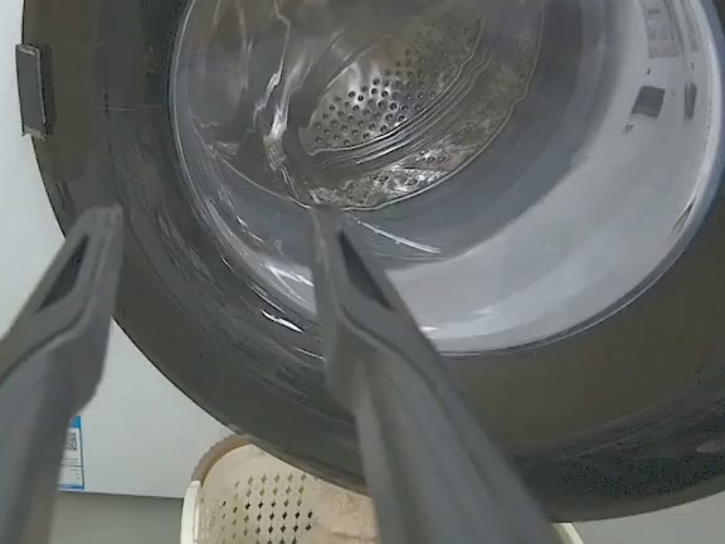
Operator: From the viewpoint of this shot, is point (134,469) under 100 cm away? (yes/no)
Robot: yes
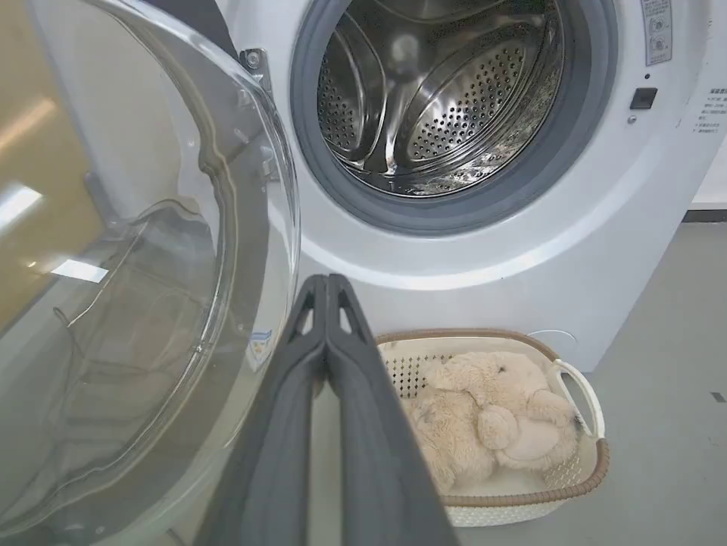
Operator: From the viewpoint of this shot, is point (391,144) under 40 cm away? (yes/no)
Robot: no
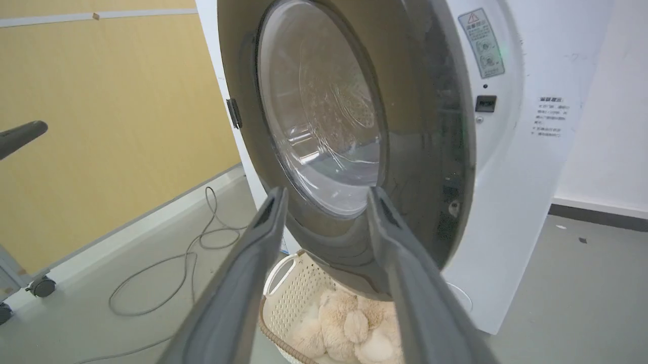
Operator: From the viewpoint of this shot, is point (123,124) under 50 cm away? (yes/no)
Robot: no
